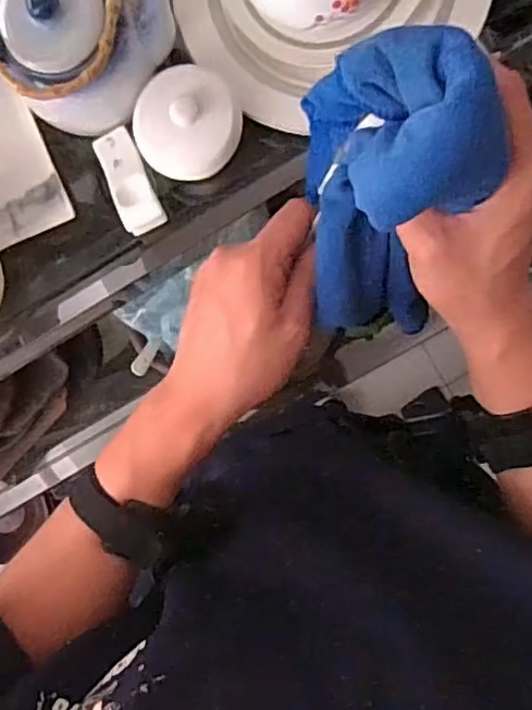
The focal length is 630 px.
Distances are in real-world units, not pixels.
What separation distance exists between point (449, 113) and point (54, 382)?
674 mm

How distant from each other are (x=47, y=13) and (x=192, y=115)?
4.86 inches

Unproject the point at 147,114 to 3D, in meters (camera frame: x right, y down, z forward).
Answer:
(-0.098, -0.195, 0.537)

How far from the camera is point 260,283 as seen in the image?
34.5 centimetres

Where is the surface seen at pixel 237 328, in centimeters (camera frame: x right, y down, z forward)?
(-1.6, -1.4, 34.6)

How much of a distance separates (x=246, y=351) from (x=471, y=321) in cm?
12.4

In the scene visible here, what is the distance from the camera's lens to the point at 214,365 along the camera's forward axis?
13.83 inches

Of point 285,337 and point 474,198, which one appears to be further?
point 285,337

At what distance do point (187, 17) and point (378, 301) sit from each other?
0.351 m

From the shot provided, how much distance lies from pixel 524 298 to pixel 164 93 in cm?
33.9

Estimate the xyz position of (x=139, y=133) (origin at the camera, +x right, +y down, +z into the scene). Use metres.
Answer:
(-0.105, -0.181, 0.541)

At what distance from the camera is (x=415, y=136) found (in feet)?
0.947

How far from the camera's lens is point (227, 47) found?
0.577 meters

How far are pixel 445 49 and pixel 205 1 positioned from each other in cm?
36.3

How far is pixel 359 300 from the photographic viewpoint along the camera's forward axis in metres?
0.371

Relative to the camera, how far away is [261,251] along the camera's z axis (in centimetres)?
34.9

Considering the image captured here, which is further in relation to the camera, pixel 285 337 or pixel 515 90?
pixel 285 337

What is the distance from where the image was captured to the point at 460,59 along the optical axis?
27.7 centimetres

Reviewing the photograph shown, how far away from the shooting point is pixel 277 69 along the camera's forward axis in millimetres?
575

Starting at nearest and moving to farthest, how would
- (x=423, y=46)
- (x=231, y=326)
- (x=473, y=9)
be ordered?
(x=423, y=46), (x=231, y=326), (x=473, y=9)

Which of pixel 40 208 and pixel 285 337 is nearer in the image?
pixel 285 337

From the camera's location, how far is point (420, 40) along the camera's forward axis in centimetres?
28.1

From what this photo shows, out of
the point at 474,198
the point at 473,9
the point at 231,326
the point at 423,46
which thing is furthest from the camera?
the point at 473,9
